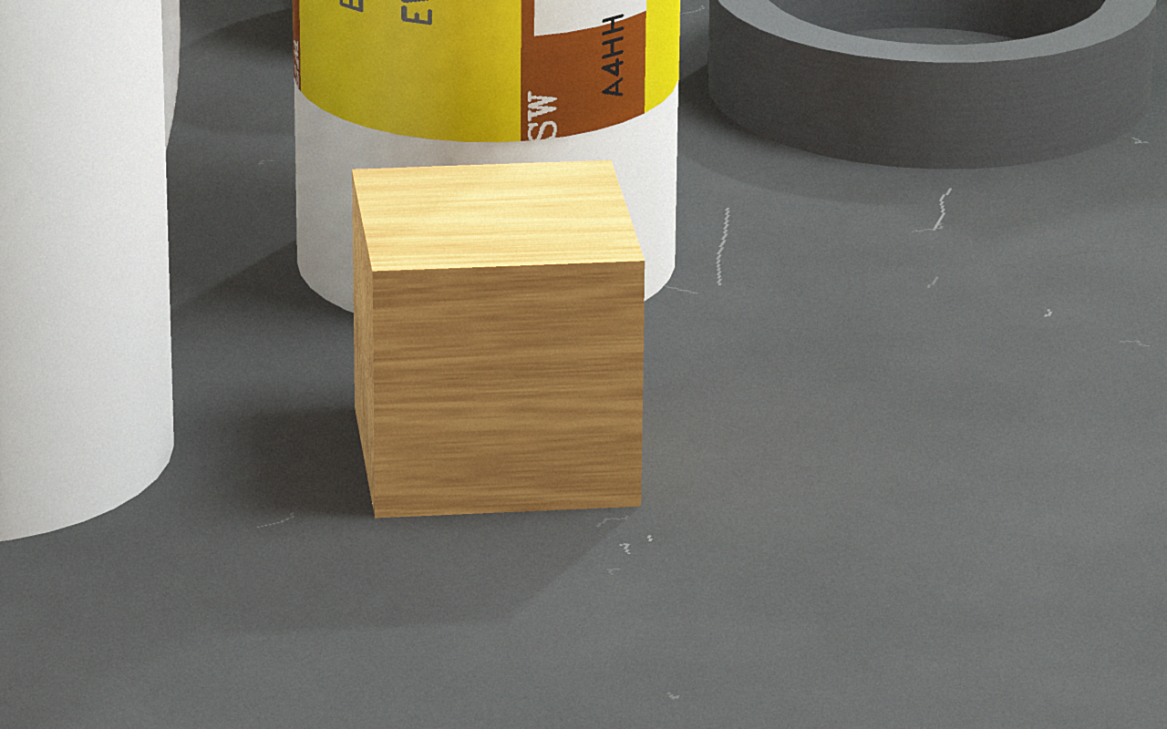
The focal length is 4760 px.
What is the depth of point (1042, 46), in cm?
100.4
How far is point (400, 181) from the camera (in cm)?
86.7
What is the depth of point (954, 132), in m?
1.001
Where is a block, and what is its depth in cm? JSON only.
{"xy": [497, 338], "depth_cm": 83.7}
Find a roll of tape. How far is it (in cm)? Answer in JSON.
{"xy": [934, 85], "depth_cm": 99.6}
